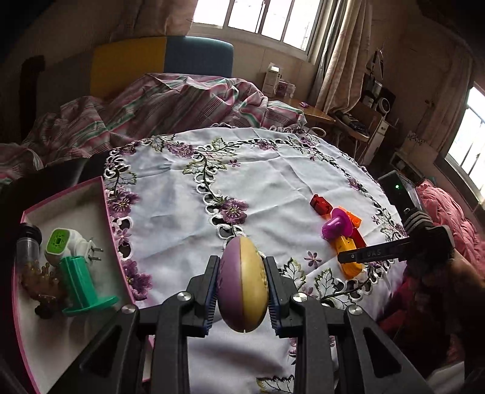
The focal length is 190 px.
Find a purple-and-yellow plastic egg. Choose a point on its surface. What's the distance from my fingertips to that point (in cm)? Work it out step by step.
Where the fingertips would meet: pixel (240, 260), depth ≈ 13.1 cm
Purple-and-yellow plastic egg: pixel (241, 277), depth ≈ 8.6 cm
Ahead = object depth − fingertip depth = 8.6 − 13.1 = -4.5 cm
Right of the fingertips ≈ 0.1 cm
Down from the fingertips ≈ -0.3 cm
Total distance = √(ahead² + right² + down²) = √((-4.5)² + 0.1² + (-0.3)²) = 4.5 cm
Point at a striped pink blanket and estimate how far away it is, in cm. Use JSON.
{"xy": [159, 103], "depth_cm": 51.5}
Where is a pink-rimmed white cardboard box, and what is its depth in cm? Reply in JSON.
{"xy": [86, 207], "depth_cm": 23.0}
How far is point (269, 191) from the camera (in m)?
0.361
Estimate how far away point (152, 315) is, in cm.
6.6
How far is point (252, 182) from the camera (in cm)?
37.1
